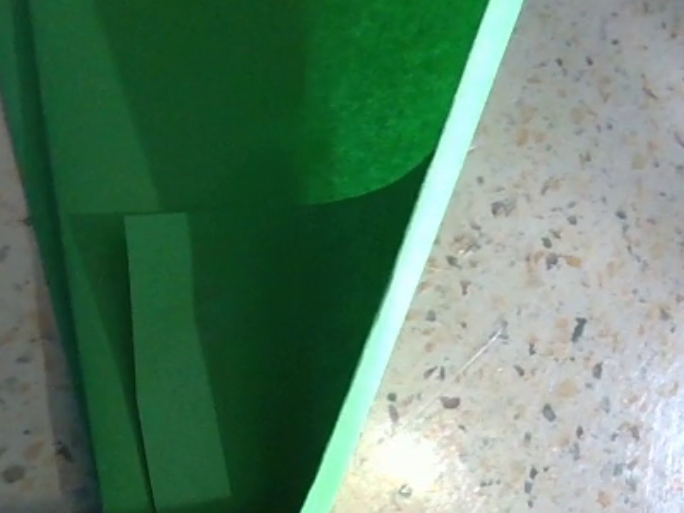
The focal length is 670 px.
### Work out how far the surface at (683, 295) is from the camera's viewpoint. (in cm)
Roughly 14.9 cm from the viewpoint.

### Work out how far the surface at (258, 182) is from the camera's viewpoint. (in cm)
Roughly 10.1 cm from the viewpoint.

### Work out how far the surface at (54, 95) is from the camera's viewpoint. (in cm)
Roughly 8.9 cm from the viewpoint.

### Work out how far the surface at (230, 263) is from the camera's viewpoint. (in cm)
Roughly 9.8 cm from the viewpoint.

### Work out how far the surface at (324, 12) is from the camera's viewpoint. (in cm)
Roughly 11.0 cm from the viewpoint.

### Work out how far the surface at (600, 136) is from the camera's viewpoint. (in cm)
Roughly 14.4 cm from the viewpoint.

